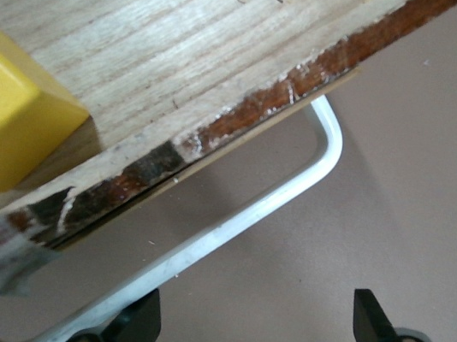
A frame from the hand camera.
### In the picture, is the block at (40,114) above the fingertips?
yes

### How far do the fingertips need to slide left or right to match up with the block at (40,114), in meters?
0.065 left

